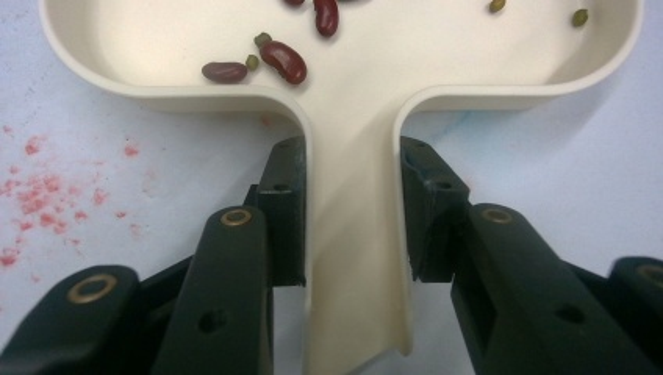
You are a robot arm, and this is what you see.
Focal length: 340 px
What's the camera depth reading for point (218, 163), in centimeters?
11.1

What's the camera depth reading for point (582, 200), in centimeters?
11.1

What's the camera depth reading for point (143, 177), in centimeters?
11.0

